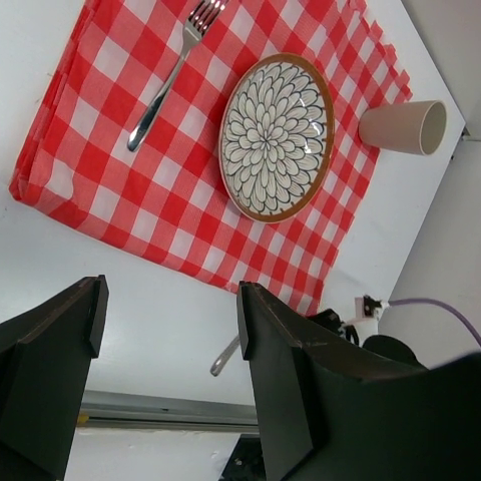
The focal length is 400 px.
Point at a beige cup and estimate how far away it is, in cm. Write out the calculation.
Location: (411, 127)
Edge pixels: (402, 103), (402, 151)
Span in the image = 151 - 103 = 48 px
True span ≈ 7.0 cm
Distance from the camera = focal length × true span / span in the image = 400 × 7.0 / 48 = 58.3 cm
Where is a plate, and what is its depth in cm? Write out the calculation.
Location: (278, 125)
Edge pixels: (276, 55), (276, 221)
Span in the image = 221 - 55 = 166 px
True span ≈ 20.4 cm
Distance from the camera = focal length × true span / span in the image = 400 × 20.4 / 166 = 49.2 cm
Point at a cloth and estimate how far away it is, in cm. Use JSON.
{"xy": [157, 202], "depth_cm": 44.5}
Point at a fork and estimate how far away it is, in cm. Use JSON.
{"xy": [195, 30], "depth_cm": 41.7}
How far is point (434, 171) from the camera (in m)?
0.82
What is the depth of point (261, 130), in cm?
50.2
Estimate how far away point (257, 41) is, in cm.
46.7
